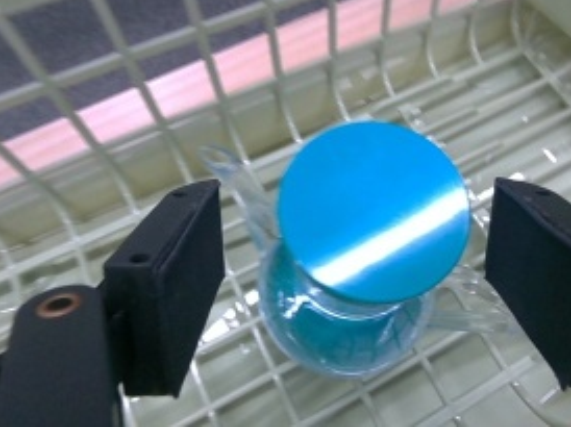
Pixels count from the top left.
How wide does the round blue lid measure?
1.6 inches
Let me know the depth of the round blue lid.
3.9 inches
